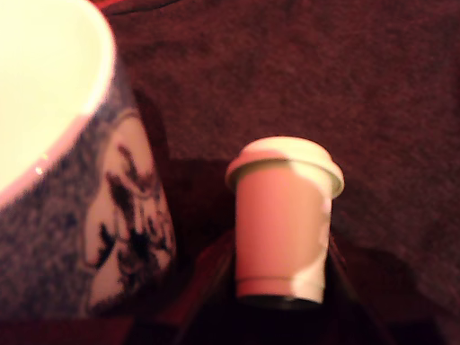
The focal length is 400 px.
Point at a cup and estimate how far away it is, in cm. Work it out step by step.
Location: (285, 180)
Endpoints: (284, 137), (284, 307)
Span in pixels = 307 - 137 = 170 px
Physical span ≈ 4.5 cm
Depth = focal length × physical span / span in pixels = 400 × 4.5 / 170 = 10.6 cm
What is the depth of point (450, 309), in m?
0.11
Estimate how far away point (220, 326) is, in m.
0.10
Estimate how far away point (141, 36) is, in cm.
20.6
